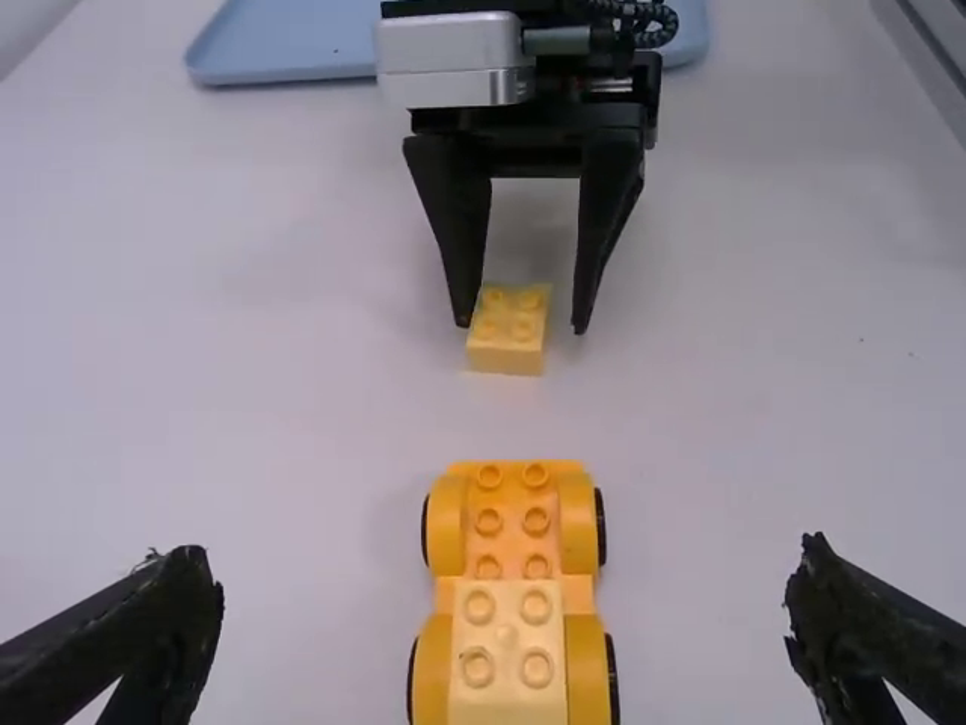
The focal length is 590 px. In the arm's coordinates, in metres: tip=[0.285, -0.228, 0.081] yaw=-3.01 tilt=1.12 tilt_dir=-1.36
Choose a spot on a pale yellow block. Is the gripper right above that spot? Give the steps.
Pale yellow block: pixel (513, 683)
Where the gripper would land: (547, 676)
Offset right in the picture ≈ -0.009 m
Offset up in the picture ≈ -0.001 m
Picture right, in the arm's axes = (cos(yaw), sin(yaw)) = (cos(-3.01), sin(-3.01)) = (-0.991, -0.131)
Picture up, in the arm's axes = (-sin(yaw), cos(yaw)) = (0.131, -0.991)
Move = offset right × picture right + offset up × picture up = -0.009 × (-0.991, -0.131) + (-0.001) × (0.131, -0.991) = (0.009, 0.002) m
Goal = tip + move = (0.285, -0.228) + (0.009, 0.002) = (0.294, -0.226) m
Length of the move = √(0.009² + 0.002²) = 0.009 m
Lined up (within 0.02 m)? 0.009 < 0.02, so yes
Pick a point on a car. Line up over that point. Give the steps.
Car: pixel (510, 604)
Where the gripper would land: (547, 676)
Offset right in the picture ≈ -0.010 m
Offset up in the picture ≈ 0.019 m
Picture right, in the arm's axes = (cos(yaw), sin(yaw)) = (cos(-3.01), sin(-3.01)) = (-0.991, -0.131)
Picture up, in the arm's axes = (-sin(yaw), cos(yaw)) = (0.131, -0.991)
Move = offset right × picture right + offset up × picture up = -0.010 × (-0.991, -0.131) + 0.019 × (0.131, -0.991) = (0.012, -0.018) m
Goal = tip + move = (0.285, -0.228) + (0.012, -0.018) = (0.297, -0.246) m
Length of the move = √(0.012² + (-0.018)²) = 0.022 m
Lined up to begin with (within 0.02 m)? 0.022 ≥ 0.02, so no
